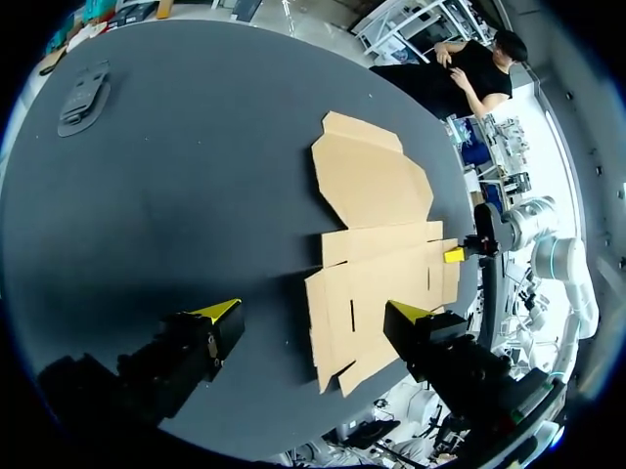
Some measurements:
Estimate the distance between the camera and the box at 377,254. Measure in inches. 10.8 in.
Compute the depth of the surface at 469,311 in camera coordinates. Measure in inches. 63.5 in.
Is the surface at 259,399 nearer to the camera than the surface at 272,63, or the other way round? The surface at 259,399.
How far are the box at 377,254 and the surface at 375,279 from each other? Measure in inches. 1.4 in.
When you look at this photo, can you tell me which of the two, the surface at 168,132 or the surface at 375,279, is positioned farther away from the camera that took it? The surface at 375,279.
Say the depth of the surface at 375,262. Measure in inches. 10.7 in.
The surface at 375,262 and the surface at 259,399: distance? Measure in inches. 8.9 in.
